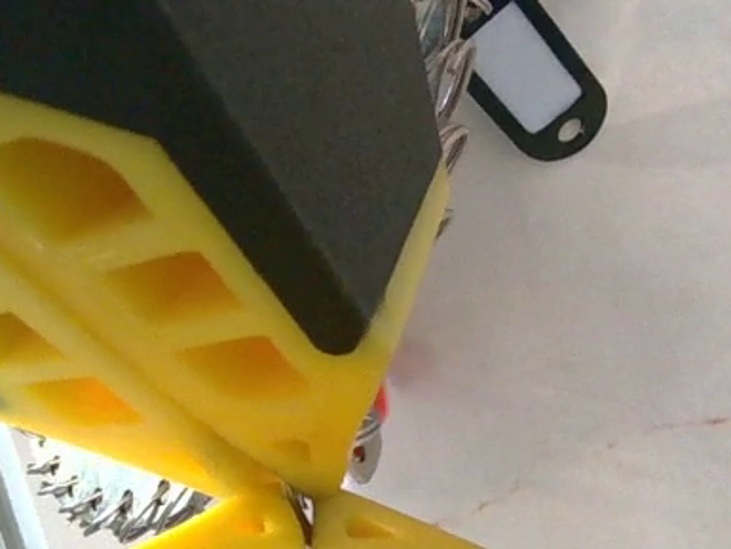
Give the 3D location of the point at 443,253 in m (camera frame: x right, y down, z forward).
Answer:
(0.019, -0.005, 0.186)

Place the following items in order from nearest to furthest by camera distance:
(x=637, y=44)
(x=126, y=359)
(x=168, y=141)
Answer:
(x=168, y=141), (x=126, y=359), (x=637, y=44)

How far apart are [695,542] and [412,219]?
14.7 centimetres

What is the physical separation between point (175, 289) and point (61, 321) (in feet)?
0.035

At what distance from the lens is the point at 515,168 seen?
0.589 feet

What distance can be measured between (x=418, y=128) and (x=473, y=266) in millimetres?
112

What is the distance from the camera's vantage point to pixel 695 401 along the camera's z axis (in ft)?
0.578

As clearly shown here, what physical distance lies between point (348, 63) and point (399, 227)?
1.5cm

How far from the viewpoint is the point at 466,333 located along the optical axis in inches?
7.38

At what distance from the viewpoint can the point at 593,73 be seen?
0.173 meters

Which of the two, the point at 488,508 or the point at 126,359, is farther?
the point at 488,508

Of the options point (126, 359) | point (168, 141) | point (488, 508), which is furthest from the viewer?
point (488, 508)

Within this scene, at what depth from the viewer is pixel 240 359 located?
73mm

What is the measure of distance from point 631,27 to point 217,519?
0.470ft

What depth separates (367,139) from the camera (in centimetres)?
6.2

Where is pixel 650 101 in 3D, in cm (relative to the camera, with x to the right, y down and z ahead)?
(6.3, -3.9, 17.0)

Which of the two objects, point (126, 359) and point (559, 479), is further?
point (559, 479)

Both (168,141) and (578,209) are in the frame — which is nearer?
(168,141)

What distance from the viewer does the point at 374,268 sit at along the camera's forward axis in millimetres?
61

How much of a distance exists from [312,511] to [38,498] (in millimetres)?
179

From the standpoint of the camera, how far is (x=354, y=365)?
6.5 centimetres

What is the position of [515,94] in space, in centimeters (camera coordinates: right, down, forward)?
(3.5, -4.2, 17.7)

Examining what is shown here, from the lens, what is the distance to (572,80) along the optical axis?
0.174 meters
